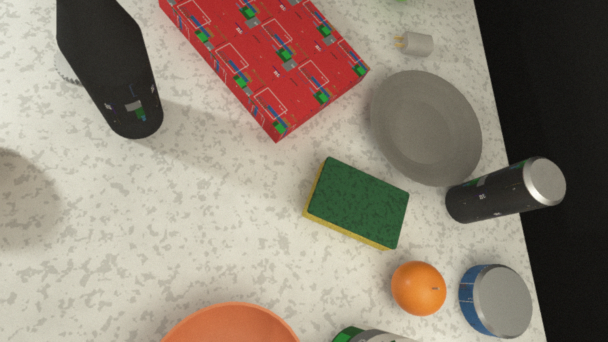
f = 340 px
Q: At what distance from the camera does the can at pixel [507, 191] appear?
A: The camera is 366 mm from the can at pixel [507, 191].
Q: Is distance camera to the spot at [55, 170] smaller than 510 mm?
A: Yes
Q: Which one is more distant from the lens: the spot at [236, 53] or the plate at pixel [426, 128]?
A: I'd go with the plate at pixel [426, 128].
Q: What's the depth to the spot at [490, 199]?
A: The camera is 389 mm from the spot at [490, 199].
